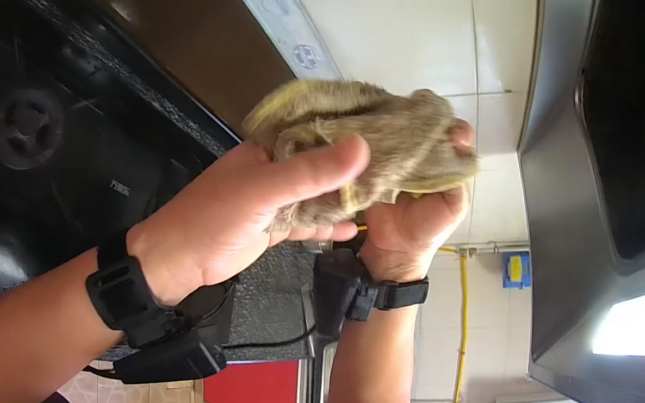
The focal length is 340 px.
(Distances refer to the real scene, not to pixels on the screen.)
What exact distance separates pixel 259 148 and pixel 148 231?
7.5cm

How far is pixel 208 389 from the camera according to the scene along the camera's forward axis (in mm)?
1517

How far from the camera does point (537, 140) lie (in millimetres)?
594

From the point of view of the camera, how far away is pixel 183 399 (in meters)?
1.437

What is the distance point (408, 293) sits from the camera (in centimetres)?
25.7

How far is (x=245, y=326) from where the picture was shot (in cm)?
86.3

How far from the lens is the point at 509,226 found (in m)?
1.408

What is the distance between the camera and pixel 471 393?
141.7 centimetres

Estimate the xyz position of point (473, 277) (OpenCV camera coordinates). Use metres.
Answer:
(0.792, 0.388, 1.590)

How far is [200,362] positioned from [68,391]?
1308 mm

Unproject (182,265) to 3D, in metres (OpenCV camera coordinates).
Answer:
(-0.073, 0.033, 0.162)

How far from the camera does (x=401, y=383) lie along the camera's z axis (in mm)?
283

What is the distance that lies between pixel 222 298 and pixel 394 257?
61.5 centimetres

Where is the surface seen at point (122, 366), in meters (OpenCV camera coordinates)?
(-0.123, 0.100, 0.160)

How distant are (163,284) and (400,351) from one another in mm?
215

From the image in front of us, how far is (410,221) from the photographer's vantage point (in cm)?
24.2
